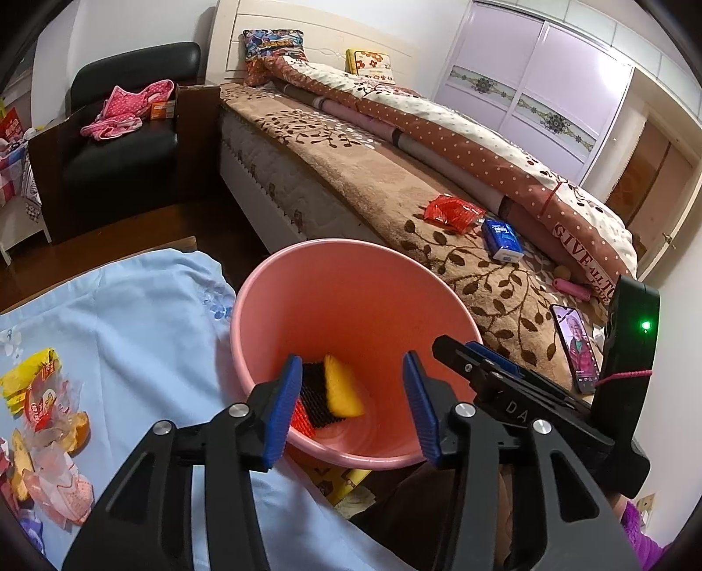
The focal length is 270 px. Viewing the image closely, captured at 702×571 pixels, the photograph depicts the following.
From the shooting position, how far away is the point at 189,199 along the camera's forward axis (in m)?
1.043

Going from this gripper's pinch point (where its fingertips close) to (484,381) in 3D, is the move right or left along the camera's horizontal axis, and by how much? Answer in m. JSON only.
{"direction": "right", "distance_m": 0.071}

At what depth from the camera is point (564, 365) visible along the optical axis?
27.0cm

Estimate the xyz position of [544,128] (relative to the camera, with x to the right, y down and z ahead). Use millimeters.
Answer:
(1720, -1434, 1616)

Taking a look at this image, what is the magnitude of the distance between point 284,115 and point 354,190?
1.616 ft

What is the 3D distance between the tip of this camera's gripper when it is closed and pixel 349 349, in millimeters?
255

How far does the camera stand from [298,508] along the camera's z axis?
0.130m

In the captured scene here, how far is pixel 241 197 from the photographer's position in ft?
3.030

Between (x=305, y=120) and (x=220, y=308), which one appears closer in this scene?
(x=220, y=308)

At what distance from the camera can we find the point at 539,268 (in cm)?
41.4

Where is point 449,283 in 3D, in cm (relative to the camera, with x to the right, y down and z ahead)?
(13.5, -0.9, 35.6)

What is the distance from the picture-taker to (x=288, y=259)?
251 millimetres

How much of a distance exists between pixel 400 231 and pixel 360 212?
0.084 metres

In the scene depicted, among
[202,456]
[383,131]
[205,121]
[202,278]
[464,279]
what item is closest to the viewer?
[202,456]

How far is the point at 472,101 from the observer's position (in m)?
2.039

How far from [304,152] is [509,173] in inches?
16.82

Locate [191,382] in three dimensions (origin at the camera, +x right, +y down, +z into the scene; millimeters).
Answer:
(-121, 70, 171)

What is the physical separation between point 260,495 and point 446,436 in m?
0.139

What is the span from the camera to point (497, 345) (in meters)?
0.311

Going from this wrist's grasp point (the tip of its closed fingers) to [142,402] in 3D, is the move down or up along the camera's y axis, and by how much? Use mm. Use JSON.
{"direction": "down", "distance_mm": 53}

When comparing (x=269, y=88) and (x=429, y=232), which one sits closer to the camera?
(x=429, y=232)

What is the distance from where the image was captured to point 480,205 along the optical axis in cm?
51.3

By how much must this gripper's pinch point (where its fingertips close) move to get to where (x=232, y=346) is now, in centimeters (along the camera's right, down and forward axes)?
(-8.0, 0.4, 3.7)

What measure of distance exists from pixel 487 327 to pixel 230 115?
1.095m

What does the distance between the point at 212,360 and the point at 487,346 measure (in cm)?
32.1

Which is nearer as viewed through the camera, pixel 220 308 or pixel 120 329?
pixel 120 329

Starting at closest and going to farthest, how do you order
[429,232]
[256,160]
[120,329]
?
1. [120,329]
2. [429,232]
3. [256,160]
